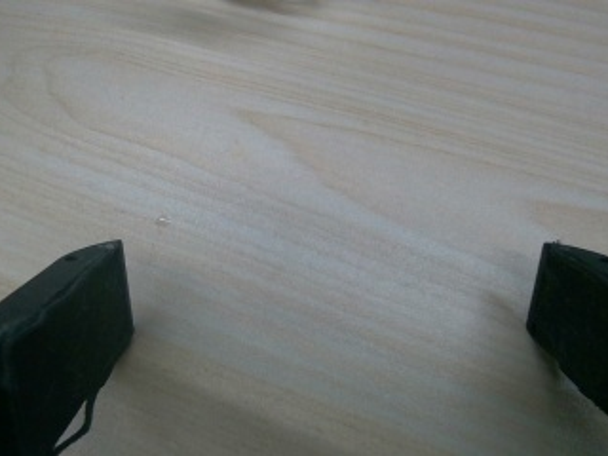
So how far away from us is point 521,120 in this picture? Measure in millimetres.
127 mm or so.
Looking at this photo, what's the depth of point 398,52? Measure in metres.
About 0.140 m.
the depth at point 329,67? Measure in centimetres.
Estimated at 13.6 cm.
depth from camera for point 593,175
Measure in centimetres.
About 11.9 cm from the camera.
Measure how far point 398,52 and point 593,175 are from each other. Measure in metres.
About 0.070 m, straight-line.
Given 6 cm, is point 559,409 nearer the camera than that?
No
